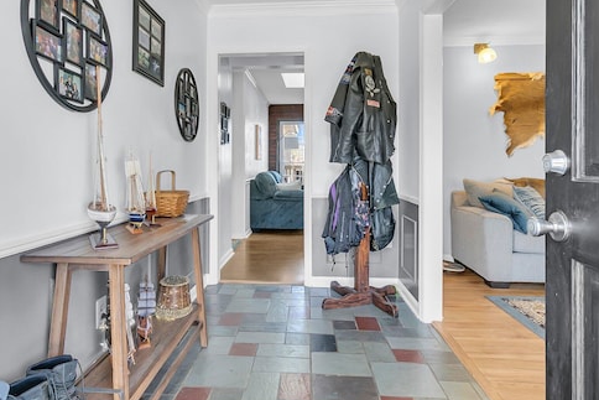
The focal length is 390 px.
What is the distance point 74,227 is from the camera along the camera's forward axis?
142 centimetres

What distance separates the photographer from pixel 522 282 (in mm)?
3484

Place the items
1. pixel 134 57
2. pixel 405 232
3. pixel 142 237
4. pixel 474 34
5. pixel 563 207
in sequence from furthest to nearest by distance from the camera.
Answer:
pixel 474 34
pixel 405 232
pixel 134 57
pixel 142 237
pixel 563 207

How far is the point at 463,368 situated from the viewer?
2068 millimetres

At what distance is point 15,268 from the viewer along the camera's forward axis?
1.16 metres

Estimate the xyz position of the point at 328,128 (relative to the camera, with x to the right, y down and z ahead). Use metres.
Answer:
(0.24, -0.62, 3.32)

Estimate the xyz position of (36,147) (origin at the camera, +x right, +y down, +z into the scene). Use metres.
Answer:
(-0.87, -0.17, 1.22)

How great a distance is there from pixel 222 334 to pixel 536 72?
13.1 feet

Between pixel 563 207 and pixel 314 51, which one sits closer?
pixel 563 207

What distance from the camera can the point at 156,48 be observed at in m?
2.17

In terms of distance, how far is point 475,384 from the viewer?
6.29 ft

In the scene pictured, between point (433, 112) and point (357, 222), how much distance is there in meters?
0.92

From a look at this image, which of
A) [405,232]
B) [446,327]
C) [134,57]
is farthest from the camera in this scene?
[405,232]

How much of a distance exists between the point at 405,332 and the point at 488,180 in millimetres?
2387

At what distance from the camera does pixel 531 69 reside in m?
4.09

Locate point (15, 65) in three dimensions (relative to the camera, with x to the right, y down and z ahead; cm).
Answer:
(-87, -41, 111)

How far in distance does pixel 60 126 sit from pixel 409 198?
240 centimetres

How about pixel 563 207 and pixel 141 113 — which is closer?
pixel 563 207

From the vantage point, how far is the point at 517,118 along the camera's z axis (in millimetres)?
4094

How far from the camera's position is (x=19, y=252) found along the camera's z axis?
115cm

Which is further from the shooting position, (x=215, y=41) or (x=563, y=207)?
(x=215, y=41)

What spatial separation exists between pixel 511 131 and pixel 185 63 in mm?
3344

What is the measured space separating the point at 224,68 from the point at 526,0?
2.74 m
